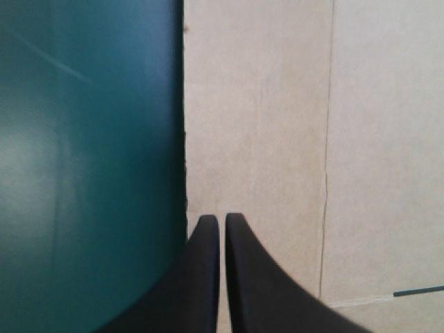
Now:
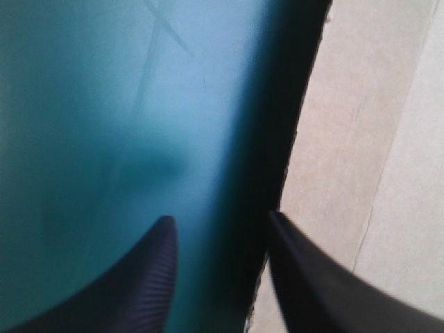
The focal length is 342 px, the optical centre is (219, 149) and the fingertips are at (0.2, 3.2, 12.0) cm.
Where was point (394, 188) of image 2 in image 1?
[347, 152]
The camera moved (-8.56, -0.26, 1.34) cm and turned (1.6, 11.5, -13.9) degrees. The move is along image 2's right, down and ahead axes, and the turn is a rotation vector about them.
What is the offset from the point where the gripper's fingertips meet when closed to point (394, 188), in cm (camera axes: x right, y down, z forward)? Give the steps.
Match in image 1: (347, 152)
Lens distortion: small
With the camera's turn undone = (347, 152) rotated by (-1.6, -11.5, 13.9) degrees = (269, 182)
Shift in x = 269 − 394 = -125 px
Pixels from centre = 269 − 219 = 50 px
Depth = (focal length × move right − pixels from centre × move ahead) / shift = (342 × (-8.56) − 50 × 1.34) / (-125) = (-2927.52 − 67) / (-125) = -2994.52 / (-125) = 24.0 cm
Right of the camera ≈ 12.1 cm
Down from the camera ≈ 2.7 cm
Offset = (right, down, depth) − fingertips = (12.1, 2.7, 24.0) − (0.2, 3.2, 12.0) = (11.9, -0.5, 12.0) cm
Between the fingers? no
